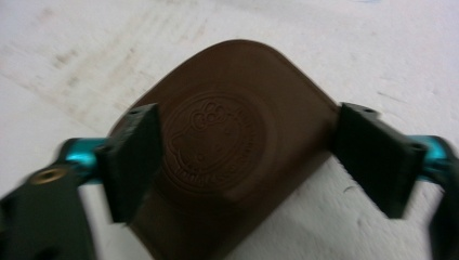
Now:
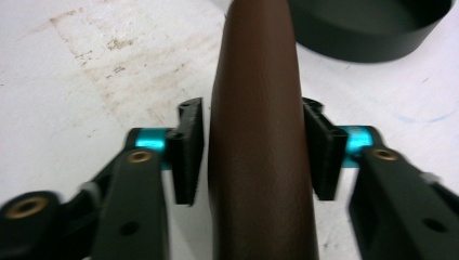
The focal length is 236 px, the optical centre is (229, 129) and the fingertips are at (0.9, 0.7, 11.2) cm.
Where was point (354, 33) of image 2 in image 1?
out of view
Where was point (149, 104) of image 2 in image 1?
[114, 99]
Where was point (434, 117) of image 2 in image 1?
out of view
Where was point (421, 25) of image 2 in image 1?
out of view
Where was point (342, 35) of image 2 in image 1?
out of view
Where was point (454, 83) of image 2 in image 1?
out of view
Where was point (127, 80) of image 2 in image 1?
[84, 88]
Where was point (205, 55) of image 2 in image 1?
[149, 31]
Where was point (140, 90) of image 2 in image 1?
[100, 91]
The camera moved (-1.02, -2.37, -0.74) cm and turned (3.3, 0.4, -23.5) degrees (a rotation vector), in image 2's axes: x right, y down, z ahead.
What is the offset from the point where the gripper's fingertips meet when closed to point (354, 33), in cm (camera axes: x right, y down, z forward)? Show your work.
In image 1: out of view, so can't triangulate
Depth ≈ 17.4 cm
Right of the camera = (x - centre x) · depth / focal length = (354 - 229) · 17.4 / 236 = 9.2 cm
Down from the camera = (y - centre y) · depth / focal length = (33 - 129) · 17.4 / 236 = -7.1 cm
From the fingertips = (right, down, depth) - fingertips = (9.2, -7.1, 17.4) - (0.9, 0.7, 11.2) = (8.3, -7.8, 6.2) cm
If I closed now, would that point be between the fingertips? no
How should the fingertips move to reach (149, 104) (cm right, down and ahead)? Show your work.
In image 1: (114, 99)
Lens distortion: small
Corrected for the turn = (114, 99) rotated by (-3.3, -0.4, 23.5) degrees = (132, 69)
Disparity in y = 69 - 104 = -35 px
Pixels from centre = 69 - 129 = -60 px
Depth = (focal length · move down - pixels from centre · move ahead) / disparity = (236 · (-2.37) - (-60) · (-0.74)) / (-35) = (-559.32 - 44.4) / (-35) = -603.72 / (-35) = 17.2 cm
Right of the camera = (x - centre x) · depth / focal length = (149 - 229) · 17.2 / 236 = -5.8 cm
Down from the camera = (y - centre y) · depth / focal length = (104 - 129) · 17.2 / 236 = -1.8 cm
From the fingertips = (right, down, depth) - fingertips = (-5.8, -1.8, 17.2) - (0.9, 0.7, 11.2) = (-6.7, -2.5, 6.0) cm
If I closed now, would that point be between the fingertips? no
